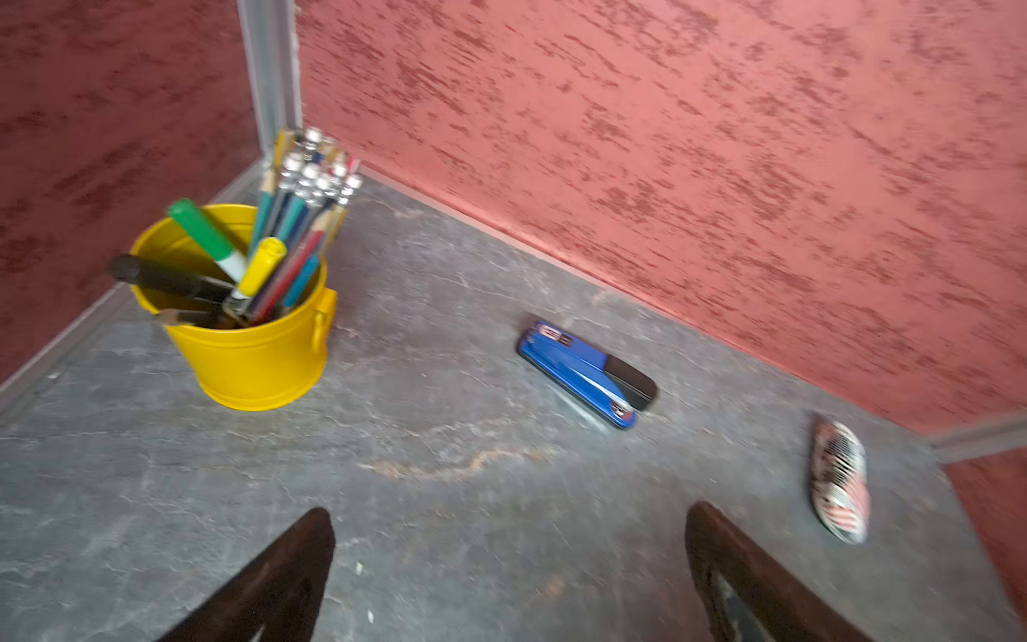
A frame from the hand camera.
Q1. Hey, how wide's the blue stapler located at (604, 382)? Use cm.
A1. 5 cm.

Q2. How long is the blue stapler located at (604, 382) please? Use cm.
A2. 14 cm.

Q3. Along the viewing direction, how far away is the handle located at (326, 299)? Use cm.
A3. 24 cm.

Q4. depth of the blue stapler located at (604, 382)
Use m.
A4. 0.38 m.

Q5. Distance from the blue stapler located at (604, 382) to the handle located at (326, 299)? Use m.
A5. 0.27 m.

